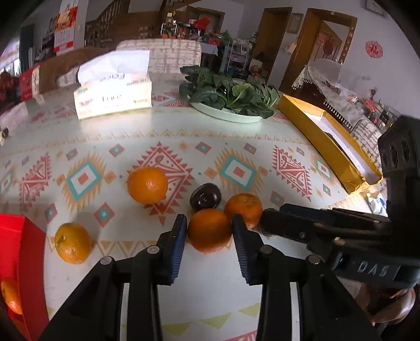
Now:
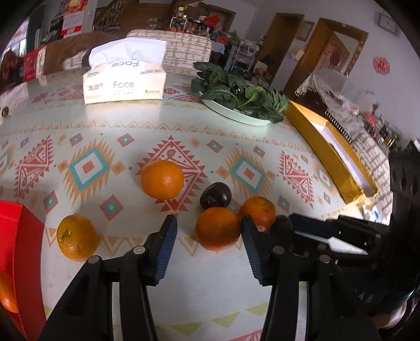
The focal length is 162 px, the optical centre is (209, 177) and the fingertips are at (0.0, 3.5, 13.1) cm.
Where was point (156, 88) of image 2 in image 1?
[144, 97]
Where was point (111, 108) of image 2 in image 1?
[103, 121]
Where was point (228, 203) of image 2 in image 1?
[218, 204]
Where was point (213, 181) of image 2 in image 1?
[201, 183]
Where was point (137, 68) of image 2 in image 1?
[124, 80]
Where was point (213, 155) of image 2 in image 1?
[202, 157]
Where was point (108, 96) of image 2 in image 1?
[99, 110]
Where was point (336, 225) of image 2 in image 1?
[333, 215]
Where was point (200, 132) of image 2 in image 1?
[189, 135]
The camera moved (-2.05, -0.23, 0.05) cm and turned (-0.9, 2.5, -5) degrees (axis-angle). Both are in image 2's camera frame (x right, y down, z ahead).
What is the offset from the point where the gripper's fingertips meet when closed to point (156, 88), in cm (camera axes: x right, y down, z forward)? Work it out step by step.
Match in image 1: (144, 97)
Lens distortion: too large to triangulate
Estimated depth ≈ 22.2 cm
Right of the camera ≈ -8.5 cm
Down from the camera ≈ -14.3 cm
From the fingertips = (right, down, depth) − fingertips = (-8.5, -14.3, 22.2) − (0.0, 3.5, 13.1) = (-8.5, -17.8, 9.1) cm
Between the fingers? no
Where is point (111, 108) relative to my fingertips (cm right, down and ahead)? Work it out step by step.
Match in image 1: (103, 121)
Lens distortion: too large to triangulate
Estimated depth ≈ 20.0 cm
Right of the camera ≈ -15.2 cm
Down from the camera ≈ -10.6 cm
From the fingertips = (right, down, depth) − fingertips = (-15.2, -10.6, 20.0) − (0.0, 3.5, 13.1) = (-15.2, -14.1, 6.9) cm
Between the fingers? no
